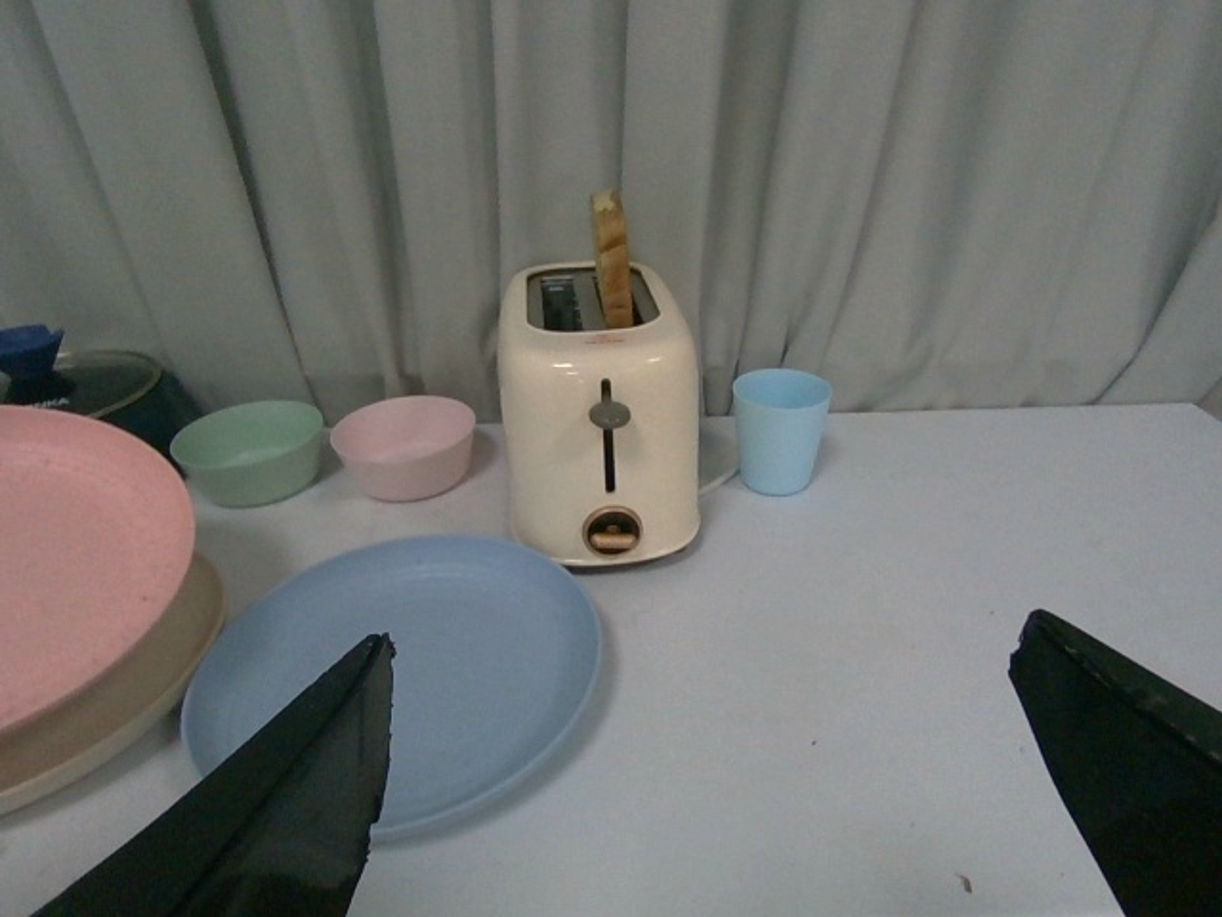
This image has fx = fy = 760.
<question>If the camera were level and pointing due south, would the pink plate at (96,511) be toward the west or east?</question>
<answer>east</answer>
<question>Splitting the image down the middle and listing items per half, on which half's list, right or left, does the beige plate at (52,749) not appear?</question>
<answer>right</answer>
